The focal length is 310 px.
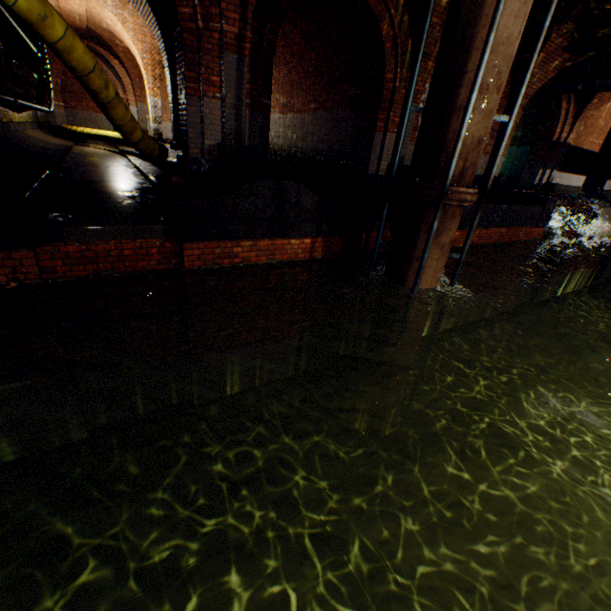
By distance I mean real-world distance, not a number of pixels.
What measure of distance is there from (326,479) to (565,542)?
15.4 feet

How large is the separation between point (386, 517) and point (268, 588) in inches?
95.9

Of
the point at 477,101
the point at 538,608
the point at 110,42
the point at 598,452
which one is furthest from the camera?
the point at 110,42

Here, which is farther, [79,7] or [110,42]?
[110,42]

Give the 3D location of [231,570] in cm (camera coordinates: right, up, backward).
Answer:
(-116, -416, -480)

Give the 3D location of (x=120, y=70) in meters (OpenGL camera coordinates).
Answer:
(-11.51, 14.66, -19.03)

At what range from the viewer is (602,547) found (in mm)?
5766

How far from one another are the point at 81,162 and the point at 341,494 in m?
10.5

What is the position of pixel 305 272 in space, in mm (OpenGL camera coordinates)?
(-10, 692, -6422)

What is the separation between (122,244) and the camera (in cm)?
463

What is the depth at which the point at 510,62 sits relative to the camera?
4137 millimetres

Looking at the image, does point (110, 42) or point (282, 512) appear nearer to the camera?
point (282, 512)

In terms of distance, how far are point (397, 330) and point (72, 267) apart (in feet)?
18.0

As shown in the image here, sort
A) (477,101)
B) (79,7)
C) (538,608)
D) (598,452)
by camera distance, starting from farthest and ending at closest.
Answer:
1. (79,7)
2. (598,452)
3. (538,608)
4. (477,101)

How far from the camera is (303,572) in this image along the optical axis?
4.95m

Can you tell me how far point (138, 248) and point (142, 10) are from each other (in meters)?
9.12

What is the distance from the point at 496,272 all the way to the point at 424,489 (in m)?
7.97

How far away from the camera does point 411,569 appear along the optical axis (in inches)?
205

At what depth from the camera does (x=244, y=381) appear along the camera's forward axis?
6910mm

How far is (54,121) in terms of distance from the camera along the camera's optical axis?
19.1 m

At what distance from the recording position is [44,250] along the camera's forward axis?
13.7 feet

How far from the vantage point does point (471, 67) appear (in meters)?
4.07

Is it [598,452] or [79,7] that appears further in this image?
[79,7]
